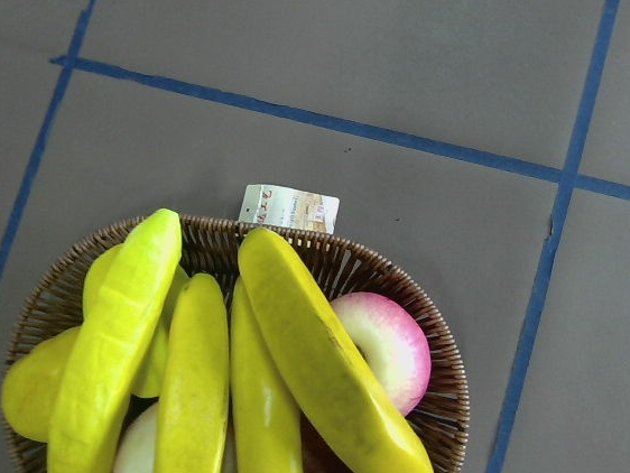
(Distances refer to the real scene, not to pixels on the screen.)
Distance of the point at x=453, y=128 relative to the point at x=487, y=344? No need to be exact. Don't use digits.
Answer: Sixteen centimetres.
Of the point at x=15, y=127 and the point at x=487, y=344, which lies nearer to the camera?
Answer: The point at x=487, y=344.
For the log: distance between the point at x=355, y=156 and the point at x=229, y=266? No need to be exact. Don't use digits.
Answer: Twelve centimetres.
